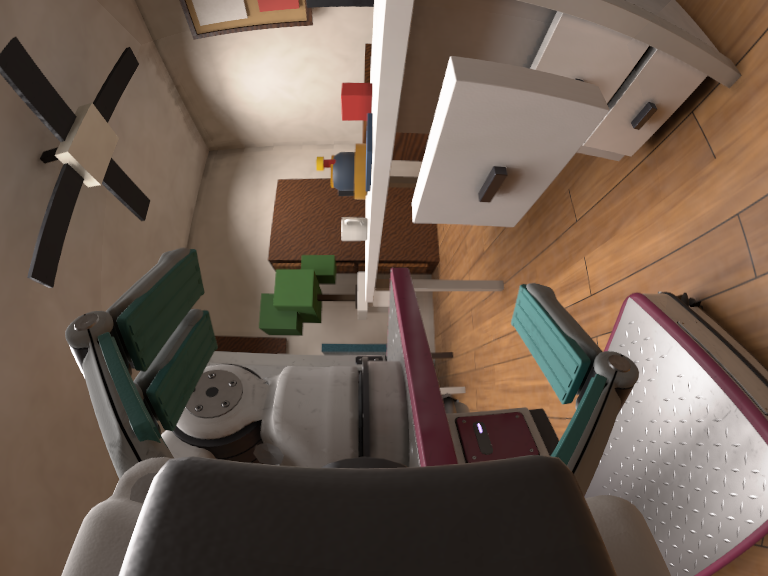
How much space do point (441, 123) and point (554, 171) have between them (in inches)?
7.90

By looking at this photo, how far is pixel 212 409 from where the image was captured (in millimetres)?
312

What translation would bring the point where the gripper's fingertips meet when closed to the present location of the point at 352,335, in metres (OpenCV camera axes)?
(-0.318, 0.487, 3.571)

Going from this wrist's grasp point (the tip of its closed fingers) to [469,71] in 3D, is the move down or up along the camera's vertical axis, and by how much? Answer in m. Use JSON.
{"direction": "up", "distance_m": 0.238}

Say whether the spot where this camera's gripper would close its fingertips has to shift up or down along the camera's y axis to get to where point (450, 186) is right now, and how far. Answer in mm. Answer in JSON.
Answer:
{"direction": "up", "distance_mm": 160}

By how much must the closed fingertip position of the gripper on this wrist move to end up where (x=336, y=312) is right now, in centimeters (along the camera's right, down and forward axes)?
(-49.2, 25.3, 363.1)

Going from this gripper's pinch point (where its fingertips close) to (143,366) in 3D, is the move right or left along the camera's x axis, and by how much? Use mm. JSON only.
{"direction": "left", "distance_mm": 59}

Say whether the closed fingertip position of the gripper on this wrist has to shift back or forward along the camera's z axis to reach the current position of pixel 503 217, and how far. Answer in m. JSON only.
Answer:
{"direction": "forward", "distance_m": 0.489}

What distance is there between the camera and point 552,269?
1360 millimetres

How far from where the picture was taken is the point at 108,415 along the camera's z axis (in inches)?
2.05

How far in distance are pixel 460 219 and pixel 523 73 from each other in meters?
0.318

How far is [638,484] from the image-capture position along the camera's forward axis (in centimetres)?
50.8

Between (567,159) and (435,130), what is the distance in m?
0.195

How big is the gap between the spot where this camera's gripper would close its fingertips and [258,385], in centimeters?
27.1

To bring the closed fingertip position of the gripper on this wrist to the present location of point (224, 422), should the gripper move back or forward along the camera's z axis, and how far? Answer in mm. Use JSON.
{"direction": "forward", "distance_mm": 172}

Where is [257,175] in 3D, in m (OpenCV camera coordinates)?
(-1.594, -1.418, 4.196)

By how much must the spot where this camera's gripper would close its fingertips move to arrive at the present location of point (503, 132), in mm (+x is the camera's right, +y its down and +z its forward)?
(157, -199, 270)

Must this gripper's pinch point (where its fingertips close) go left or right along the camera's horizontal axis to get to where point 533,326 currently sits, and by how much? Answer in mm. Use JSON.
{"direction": "right", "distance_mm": 61}

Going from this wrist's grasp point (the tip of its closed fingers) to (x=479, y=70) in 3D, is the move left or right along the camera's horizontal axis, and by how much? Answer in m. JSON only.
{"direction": "right", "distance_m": 0.112}

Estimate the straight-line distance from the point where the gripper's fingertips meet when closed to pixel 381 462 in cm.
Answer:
10.8
